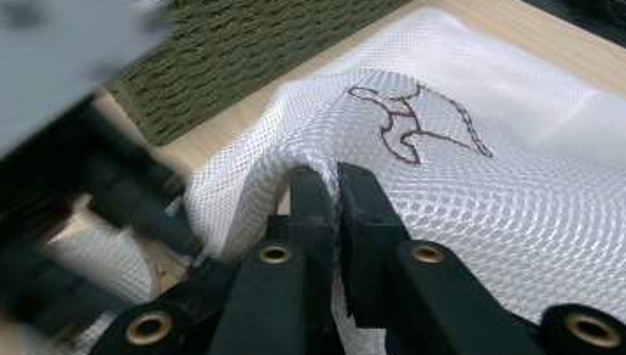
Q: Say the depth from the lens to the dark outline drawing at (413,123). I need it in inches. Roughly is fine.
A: 7
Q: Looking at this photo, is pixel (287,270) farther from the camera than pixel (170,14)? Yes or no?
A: No.
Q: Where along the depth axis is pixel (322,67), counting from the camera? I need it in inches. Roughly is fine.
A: 15
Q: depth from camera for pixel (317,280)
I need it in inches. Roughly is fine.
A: 3
